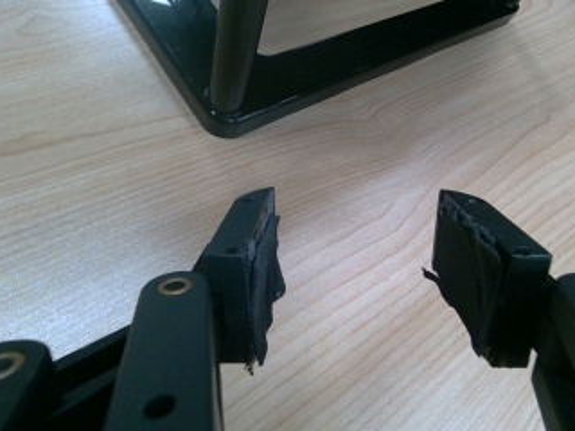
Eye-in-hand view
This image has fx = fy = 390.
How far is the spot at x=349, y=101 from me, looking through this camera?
about 8.5 inches
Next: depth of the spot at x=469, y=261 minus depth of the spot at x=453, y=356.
about -3.5 inches
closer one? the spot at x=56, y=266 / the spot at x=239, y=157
the spot at x=56, y=266
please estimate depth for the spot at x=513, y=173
about 9.0 inches
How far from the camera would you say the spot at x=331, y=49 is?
about 8.4 inches
